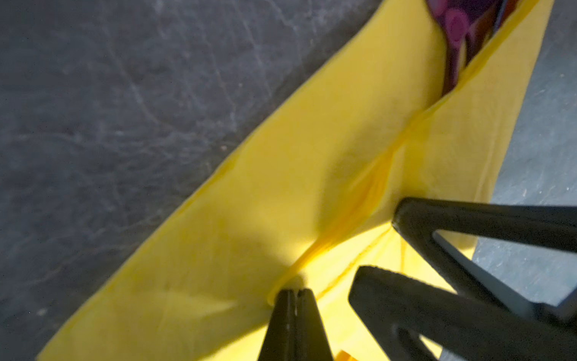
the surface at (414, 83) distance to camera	83 mm.
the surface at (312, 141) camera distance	76 mm.
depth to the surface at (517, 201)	160 mm.
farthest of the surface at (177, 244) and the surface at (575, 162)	The surface at (575, 162).
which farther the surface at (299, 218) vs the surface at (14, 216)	The surface at (299, 218).
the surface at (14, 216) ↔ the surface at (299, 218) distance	68 mm.
